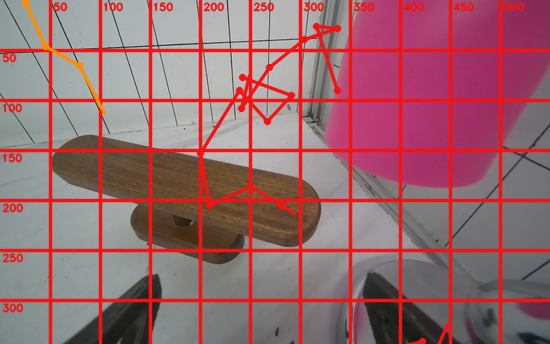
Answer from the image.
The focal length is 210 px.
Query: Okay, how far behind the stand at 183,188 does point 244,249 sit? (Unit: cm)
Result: 5.4
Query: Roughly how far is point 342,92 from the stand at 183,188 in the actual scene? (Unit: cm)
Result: 13.4
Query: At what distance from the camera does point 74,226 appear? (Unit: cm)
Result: 22.2
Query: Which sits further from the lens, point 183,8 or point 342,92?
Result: point 183,8
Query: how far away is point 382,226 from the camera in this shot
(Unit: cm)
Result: 25.5
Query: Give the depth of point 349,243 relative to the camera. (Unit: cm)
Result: 23.4
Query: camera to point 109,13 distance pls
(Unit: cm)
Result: 31.0
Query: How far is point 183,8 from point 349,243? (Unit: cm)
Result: 41.9
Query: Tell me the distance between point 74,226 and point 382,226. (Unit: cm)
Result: 35.5
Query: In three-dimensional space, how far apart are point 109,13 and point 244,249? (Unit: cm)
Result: 39.9
